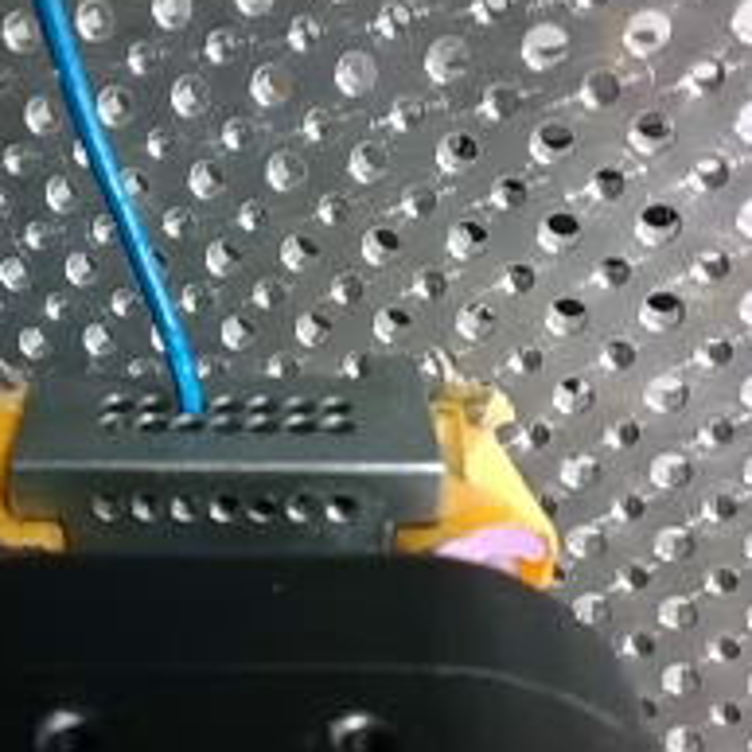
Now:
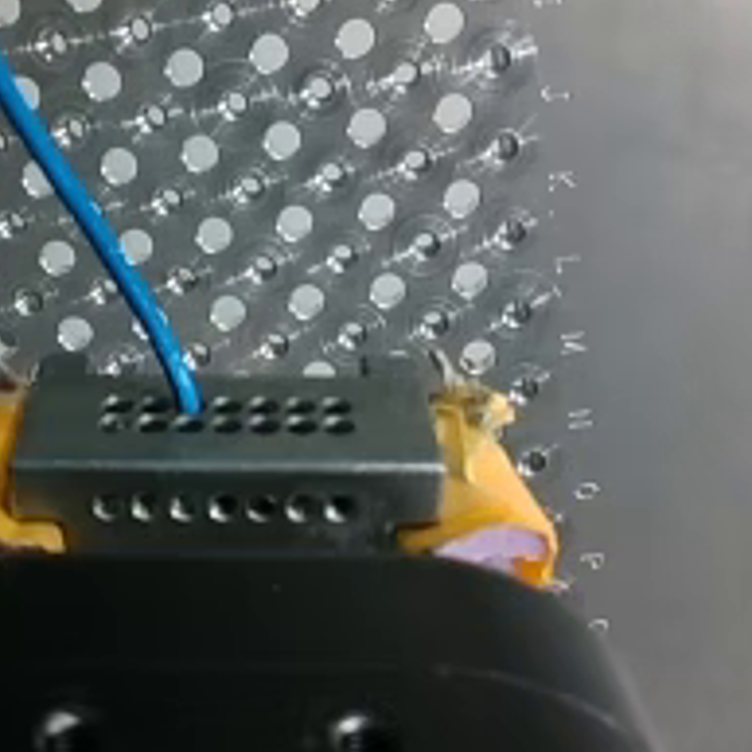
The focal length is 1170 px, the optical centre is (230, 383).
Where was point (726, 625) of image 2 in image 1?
out of view
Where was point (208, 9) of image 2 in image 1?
out of view
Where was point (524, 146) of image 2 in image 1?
out of view
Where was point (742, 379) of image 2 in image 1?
out of view
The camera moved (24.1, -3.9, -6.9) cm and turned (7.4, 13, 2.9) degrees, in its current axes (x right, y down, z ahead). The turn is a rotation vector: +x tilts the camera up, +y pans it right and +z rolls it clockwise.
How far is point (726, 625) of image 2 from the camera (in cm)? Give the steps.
Same point in image 1: out of view, so can't triangulate
Estimated depth ≈ 33.8 cm
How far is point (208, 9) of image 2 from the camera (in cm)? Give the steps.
Same point in image 1: out of view, so can't triangulate
Estimated depth ≈ 29.7 cm
